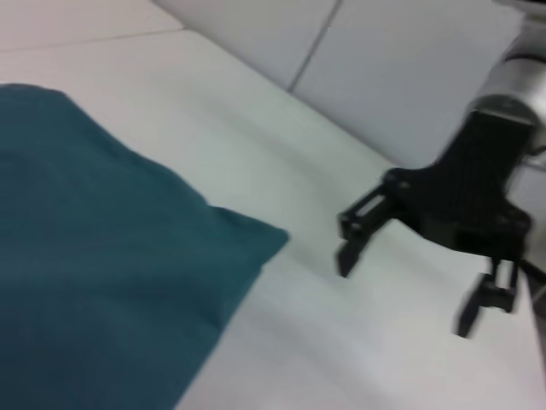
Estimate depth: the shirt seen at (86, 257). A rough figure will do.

About 325 mm

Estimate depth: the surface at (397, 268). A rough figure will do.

About 510 mm

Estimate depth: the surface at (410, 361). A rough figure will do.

About 405 mm

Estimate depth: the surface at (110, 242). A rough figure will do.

About 345 mm

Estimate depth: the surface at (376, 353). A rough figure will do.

About 393 mm

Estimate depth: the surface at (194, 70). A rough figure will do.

About 652 mm

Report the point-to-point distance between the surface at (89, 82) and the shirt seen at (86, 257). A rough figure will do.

About 236 mm

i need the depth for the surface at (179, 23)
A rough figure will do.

About 763 mm

